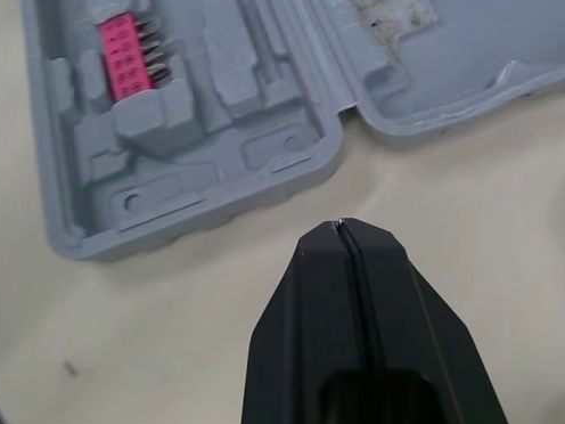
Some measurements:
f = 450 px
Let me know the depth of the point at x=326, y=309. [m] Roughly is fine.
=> roughly 0.07 meters
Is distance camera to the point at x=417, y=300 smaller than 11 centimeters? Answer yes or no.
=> yes
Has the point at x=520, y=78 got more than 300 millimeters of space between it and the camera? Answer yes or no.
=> no
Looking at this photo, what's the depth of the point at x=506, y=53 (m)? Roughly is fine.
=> roughly 0.18 meters
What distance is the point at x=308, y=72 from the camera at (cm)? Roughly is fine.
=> roughly 18 centimeters
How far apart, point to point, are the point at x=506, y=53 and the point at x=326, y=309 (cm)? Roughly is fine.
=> roughly 17 centimeters
